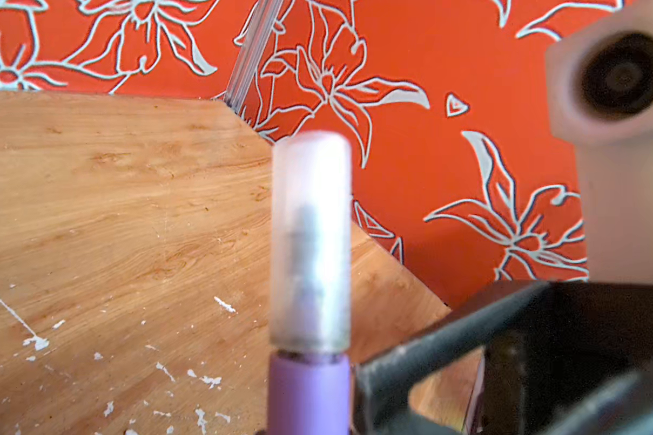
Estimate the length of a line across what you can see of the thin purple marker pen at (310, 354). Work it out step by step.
True size ≈ 1.3 cm
Edges: (272, 354), (346, 355)
Apparent size = √((346 - 272)² + (355 - 354)²) = 74 px
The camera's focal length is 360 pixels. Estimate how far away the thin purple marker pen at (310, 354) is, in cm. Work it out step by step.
Distance from the camera = focal length × true size / apparent size = 360 × 1.3 / 74 = 6.3 cm
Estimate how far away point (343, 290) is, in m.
0.063
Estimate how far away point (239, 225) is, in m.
0.529
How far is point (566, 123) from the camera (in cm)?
11.6
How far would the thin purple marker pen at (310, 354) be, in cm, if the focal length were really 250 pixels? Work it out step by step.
Distance from the camera = focal length × true size / apparent size = 250 × 1.3 / 74 = 4.4 cm
